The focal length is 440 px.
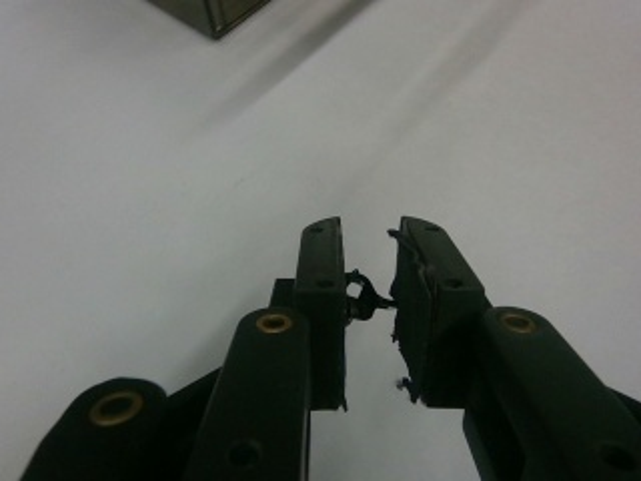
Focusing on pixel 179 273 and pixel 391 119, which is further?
pixel 391 119

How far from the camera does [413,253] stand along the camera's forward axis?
0.290 ft

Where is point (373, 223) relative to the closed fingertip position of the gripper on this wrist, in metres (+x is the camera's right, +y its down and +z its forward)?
(0.010, -0.015, 0.068)

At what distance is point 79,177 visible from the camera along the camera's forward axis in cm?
19.6

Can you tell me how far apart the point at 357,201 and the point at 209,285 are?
7.0 cm

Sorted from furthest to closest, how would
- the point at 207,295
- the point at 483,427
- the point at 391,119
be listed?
the point at 391,119, the point at 207,295, the point at 483,427

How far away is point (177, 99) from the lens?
0.215 meters

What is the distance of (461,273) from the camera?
0.263ft

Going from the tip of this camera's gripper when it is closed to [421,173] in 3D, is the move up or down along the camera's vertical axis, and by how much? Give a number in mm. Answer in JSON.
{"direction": "up", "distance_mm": 37}

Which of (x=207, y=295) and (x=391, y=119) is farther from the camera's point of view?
(x=391, y=119)

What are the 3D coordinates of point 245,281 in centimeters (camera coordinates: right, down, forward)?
(-2.9, 1.6, 17.2)

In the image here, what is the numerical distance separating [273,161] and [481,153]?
9.4 cm

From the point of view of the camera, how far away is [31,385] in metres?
0.156

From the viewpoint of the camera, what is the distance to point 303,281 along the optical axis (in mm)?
80

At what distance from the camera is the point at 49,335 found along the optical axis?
0.164 m

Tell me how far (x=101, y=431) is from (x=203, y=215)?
0.449ft

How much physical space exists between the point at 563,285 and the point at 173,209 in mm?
162

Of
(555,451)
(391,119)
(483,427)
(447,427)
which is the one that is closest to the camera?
(555,451)

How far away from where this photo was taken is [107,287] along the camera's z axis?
0.565 feet

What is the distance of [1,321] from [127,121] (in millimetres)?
102

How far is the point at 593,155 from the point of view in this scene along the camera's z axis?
0.634 ft

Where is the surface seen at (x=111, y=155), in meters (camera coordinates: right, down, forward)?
(-0.096, -0.039, 0.201)

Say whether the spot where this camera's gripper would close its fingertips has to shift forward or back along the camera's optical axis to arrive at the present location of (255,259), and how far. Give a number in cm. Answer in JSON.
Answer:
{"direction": "forward", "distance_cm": 6.2}

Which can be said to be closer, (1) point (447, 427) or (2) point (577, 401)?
(2) point (577, 401)

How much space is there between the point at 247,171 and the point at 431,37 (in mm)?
125

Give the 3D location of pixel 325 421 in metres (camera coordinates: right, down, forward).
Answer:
(0.002, 0.062, 0.148)

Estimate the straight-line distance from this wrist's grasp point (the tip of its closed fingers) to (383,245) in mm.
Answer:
65
